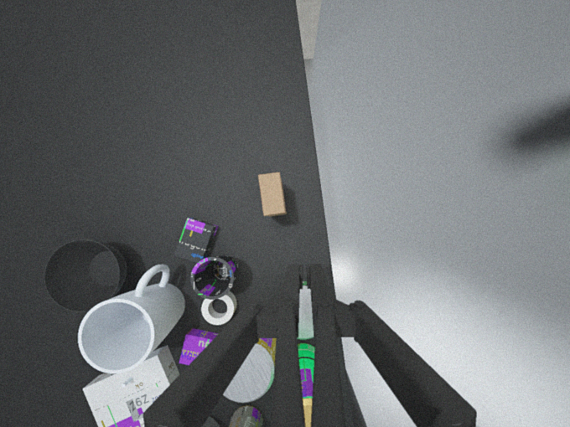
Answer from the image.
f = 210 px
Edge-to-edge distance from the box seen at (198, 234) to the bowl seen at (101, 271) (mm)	70 mm
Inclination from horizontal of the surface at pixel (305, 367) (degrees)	90°
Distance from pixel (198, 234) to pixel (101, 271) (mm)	179 mm
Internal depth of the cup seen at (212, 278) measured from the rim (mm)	66 mm
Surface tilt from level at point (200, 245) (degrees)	1°
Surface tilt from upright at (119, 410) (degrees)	90°
